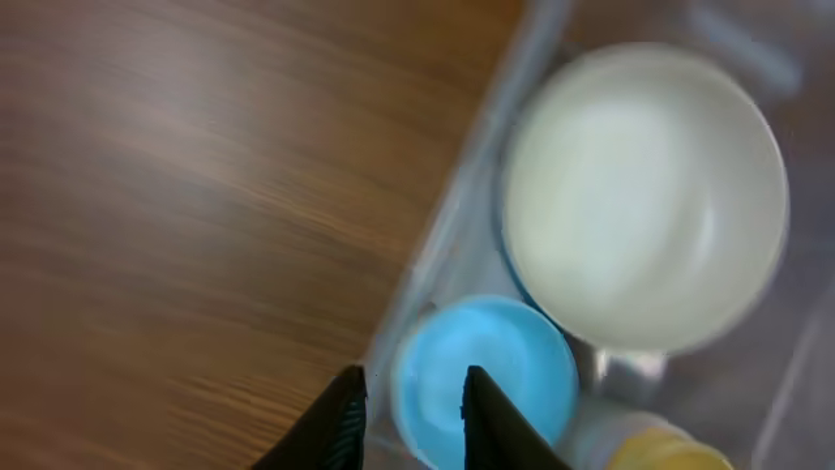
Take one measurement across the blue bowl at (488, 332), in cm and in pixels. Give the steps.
True size ≈ 13.0 cm
Opposite edges: (393, 402), (570, 355)
Apparent size = √((570 - 393)² + (402 - 355)²) = 183 px
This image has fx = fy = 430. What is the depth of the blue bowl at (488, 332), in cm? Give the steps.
Depth = focal length × true size / apparent size = 430 × 13.0 / 183 = 30.5 cm
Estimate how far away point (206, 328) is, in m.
0.312
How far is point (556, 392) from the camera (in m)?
0.291
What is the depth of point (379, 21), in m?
0.330
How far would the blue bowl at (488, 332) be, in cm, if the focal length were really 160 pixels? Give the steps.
Depth = focal length × true size / apparent size = 160 × 13.0 / 183 = 11.4 cm
